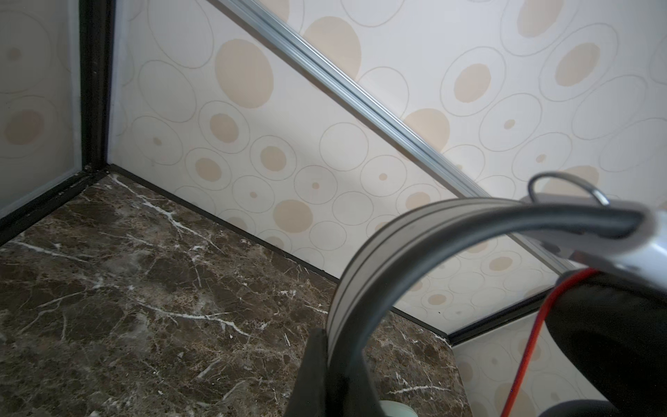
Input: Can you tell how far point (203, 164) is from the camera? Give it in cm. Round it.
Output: 53 centimeters
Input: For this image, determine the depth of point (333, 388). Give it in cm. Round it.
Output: 7 centimeters
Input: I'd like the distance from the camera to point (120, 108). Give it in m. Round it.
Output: 0.47 meters
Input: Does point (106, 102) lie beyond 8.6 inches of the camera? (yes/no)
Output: yes
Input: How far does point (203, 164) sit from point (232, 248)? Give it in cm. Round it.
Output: 19 centimeters
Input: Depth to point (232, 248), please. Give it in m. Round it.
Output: 0.56 meters
